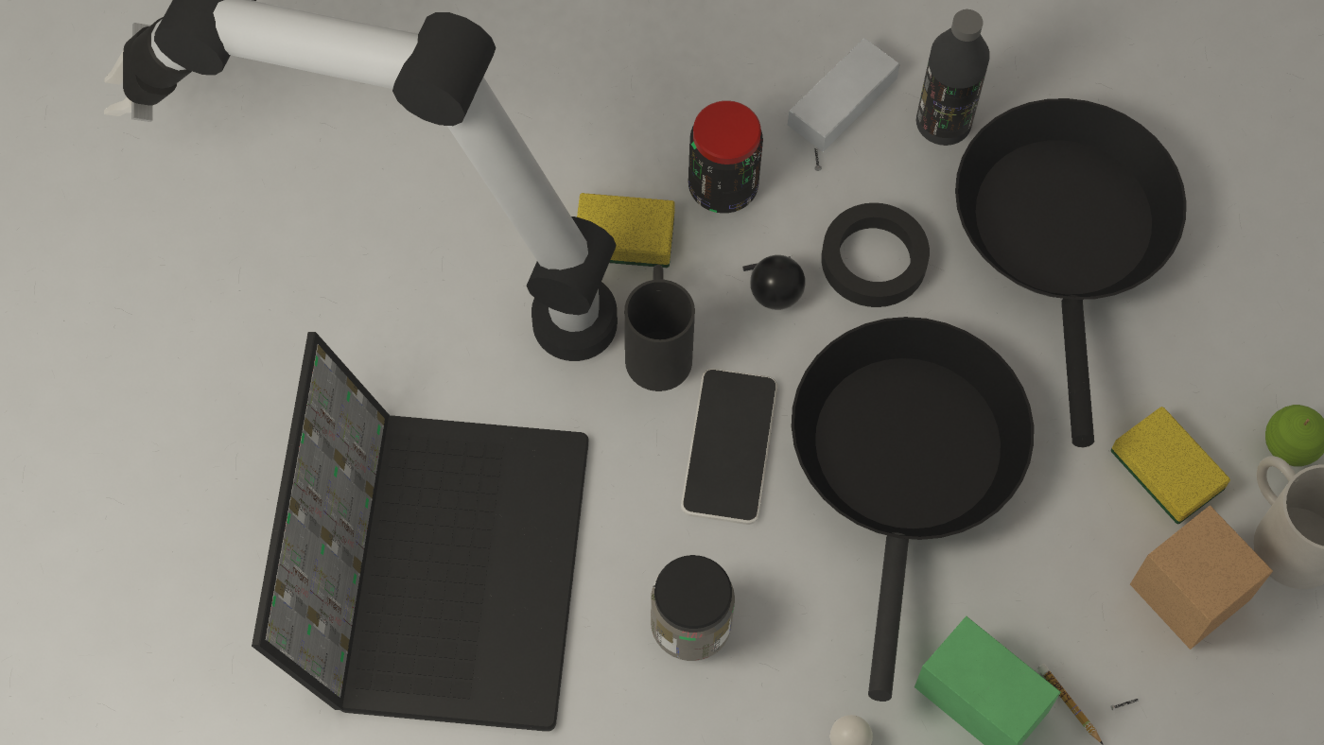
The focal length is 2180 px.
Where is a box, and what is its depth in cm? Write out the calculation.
Location: (1200, 577)
Edges: (1158, 615), (1241, 538)
Apparent size = sqrt((1241 - 1158)^2 + (615 - 538)^2) = 113 px
Real size ≈ 11.1 cm
Distance = focal length * real size / apparent size = 2180 * 11.1 / 113 = 214.1 cm
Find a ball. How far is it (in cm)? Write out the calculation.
Location: (777, 282)
Edges: (750, 282), (805, 282)
Apparent size = 805 - 750 = 55 px
Real size ≈ 5.6 cm
Distance = focal length * real size / apparent size = 2180 * 5.6 / 55 = 222.0 cm
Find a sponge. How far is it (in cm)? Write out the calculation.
Location: (1170, 465)
Edges: (1135, 426), (1205, 503)
Apparent size = sqrt((1205 - 1135)^2 + (503 - 426)^2) = 104 px
Real size ≈ 10.2 cm
Distance = focal length * real size / apparent size = 2180 * 10.2 / 104 = 213.8 cm
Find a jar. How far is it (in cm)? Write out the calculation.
Location: (724, 157)
Edges: (690, 153), (760, 160)
Apparent size = sqrt((760 - 690)^2 + (160 - 153)^2) = 70 px
Real size ≈ 7.2 cm
Distance = focal length * real size / apparent size = 2180 * 7.2 / 70 = 224.2 cm
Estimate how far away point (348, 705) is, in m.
2.057
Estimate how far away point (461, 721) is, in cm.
205.5
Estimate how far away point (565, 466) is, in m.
2.162
